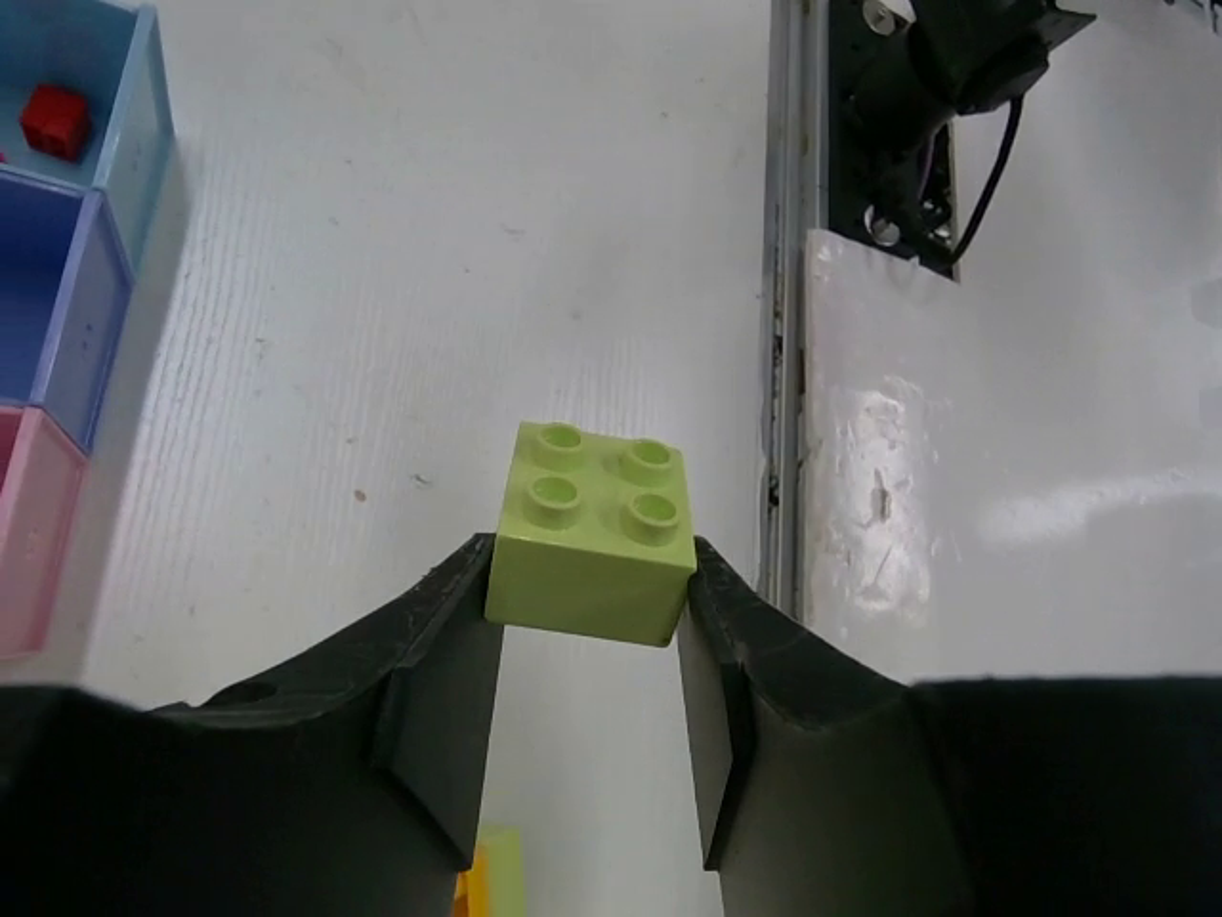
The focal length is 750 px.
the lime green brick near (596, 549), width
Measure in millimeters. 31 millimeters
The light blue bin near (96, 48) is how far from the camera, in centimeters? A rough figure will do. 27 centimeters
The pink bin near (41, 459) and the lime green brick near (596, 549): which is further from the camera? the pink bin
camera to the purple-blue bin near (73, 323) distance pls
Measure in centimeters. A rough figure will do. 24 centimeters
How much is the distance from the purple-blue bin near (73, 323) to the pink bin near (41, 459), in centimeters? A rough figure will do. 4 centimeters
